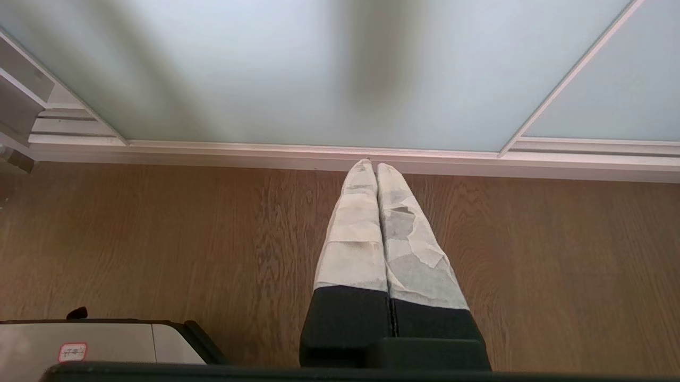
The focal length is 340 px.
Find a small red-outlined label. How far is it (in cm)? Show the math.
Location: (74, 349)
Opposite edges: (59, 352), (86, 352)
Size in the image = 86 - 59 = 27 px
True size ~ 3.5 cm
Depth = focal length * true size / size in the image = 340 * 3.5 / 27 = 44.1 cm
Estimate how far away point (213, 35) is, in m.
0.476
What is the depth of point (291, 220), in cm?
77.3
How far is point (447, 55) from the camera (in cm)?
49.8
